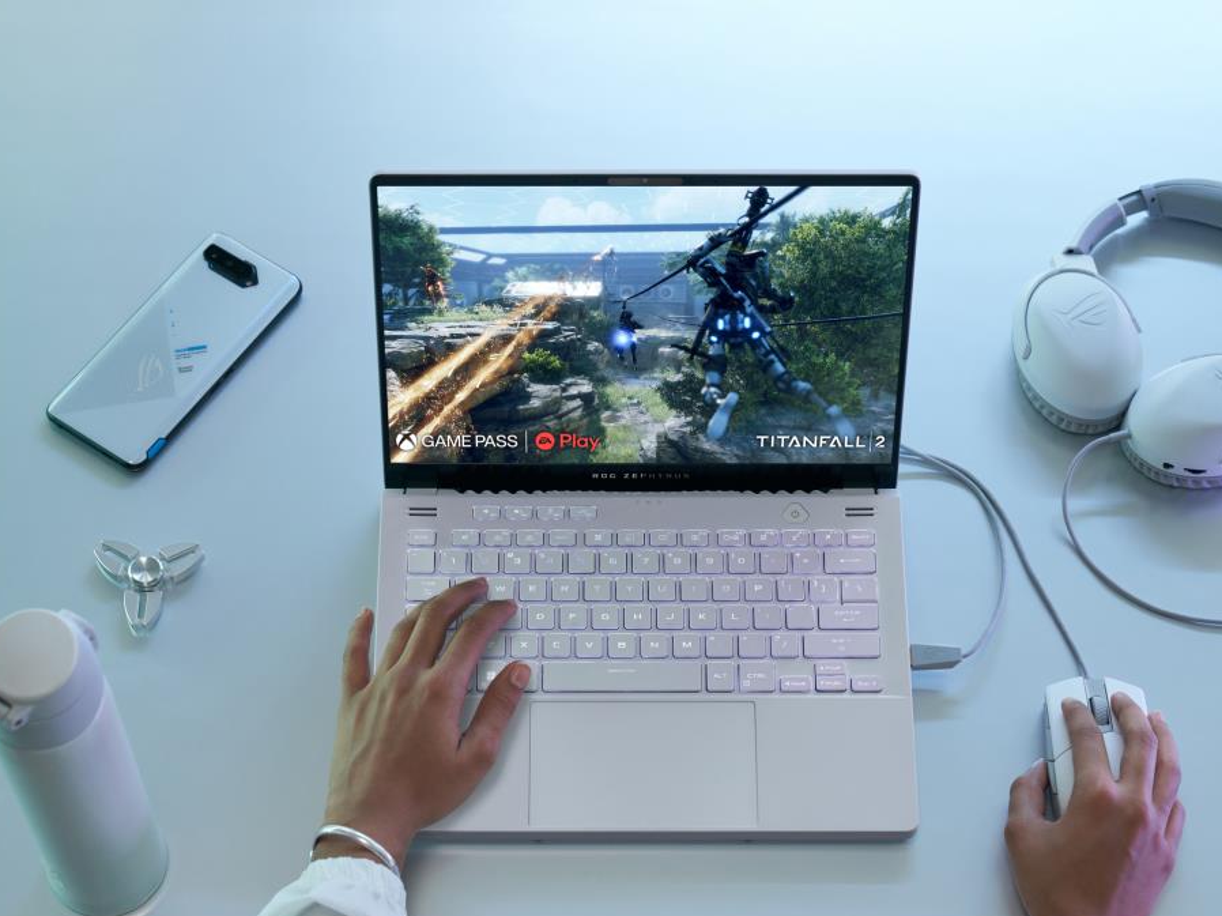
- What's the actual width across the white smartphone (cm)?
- 7.1cm.
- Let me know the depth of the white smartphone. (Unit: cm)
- 118.1cm.
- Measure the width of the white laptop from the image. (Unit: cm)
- 31.6cm.
